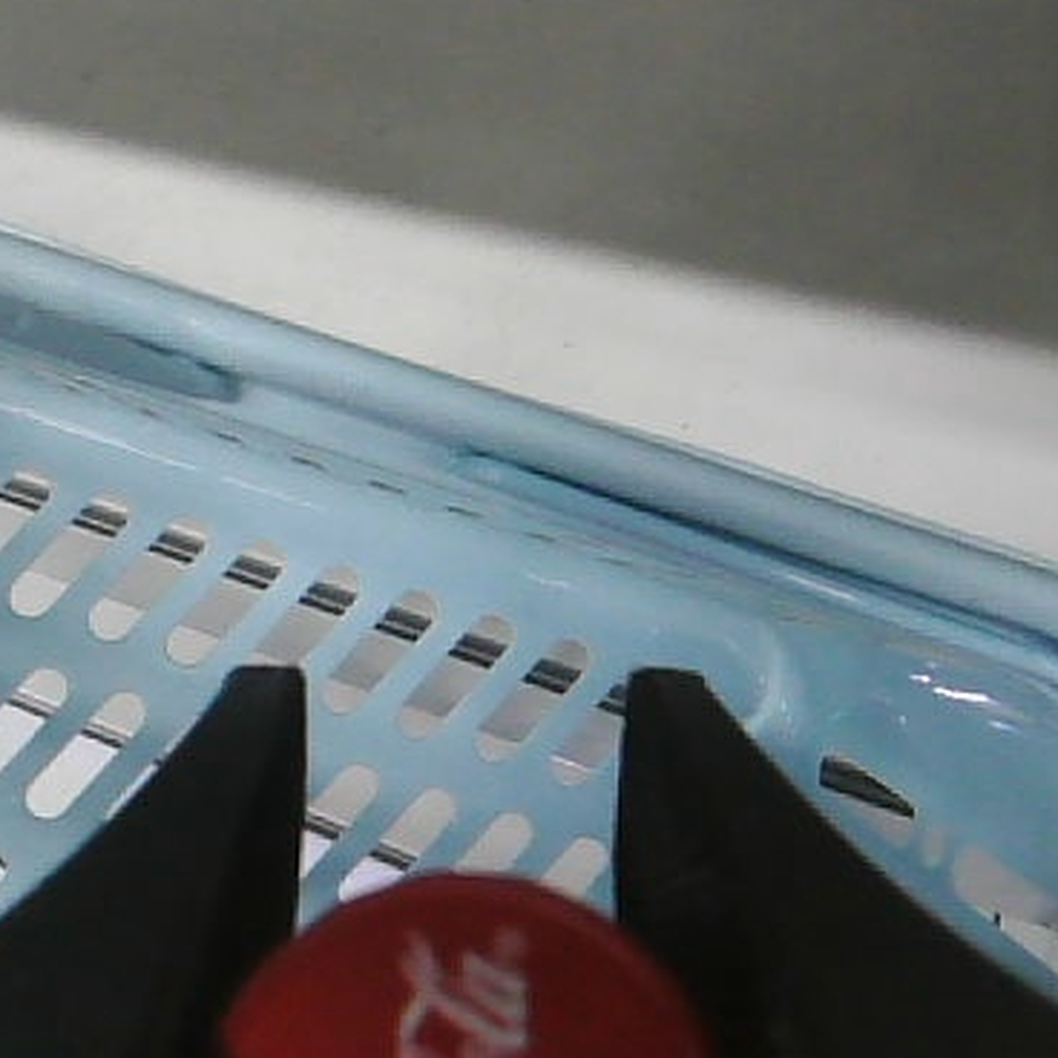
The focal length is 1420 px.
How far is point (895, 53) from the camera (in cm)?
48.5
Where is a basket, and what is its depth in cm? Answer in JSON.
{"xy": [1004, 619], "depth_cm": 16.9}
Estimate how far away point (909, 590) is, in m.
0.170
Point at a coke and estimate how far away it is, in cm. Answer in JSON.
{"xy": [472, 1033], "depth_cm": 7.4}
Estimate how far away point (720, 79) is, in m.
0.492
